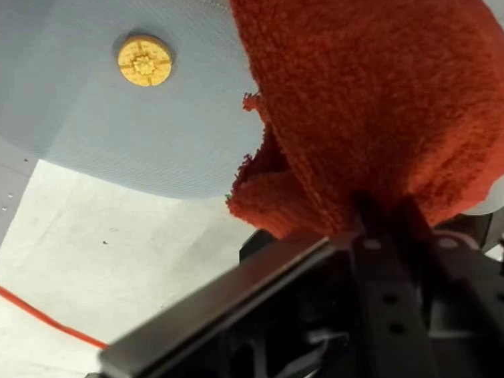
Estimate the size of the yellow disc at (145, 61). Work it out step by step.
Physical size ≈ 7.2 cm
Endpoints: (118, 61), (171, 61)
Size in pixels = 171 − 118 = 53 px
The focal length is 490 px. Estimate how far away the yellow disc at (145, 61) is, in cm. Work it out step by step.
Depth = focal length × physical size / size in pixels = 490 × 7.2 / 53 = 66.6 cm
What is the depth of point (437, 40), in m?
0.165
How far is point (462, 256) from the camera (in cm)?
12.5
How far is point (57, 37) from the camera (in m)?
0.657
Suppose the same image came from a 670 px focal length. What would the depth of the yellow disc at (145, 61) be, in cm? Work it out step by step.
Depth = focal length × physical size / size in pixels = 670 × 7.2 / 53 = 91.0 cm
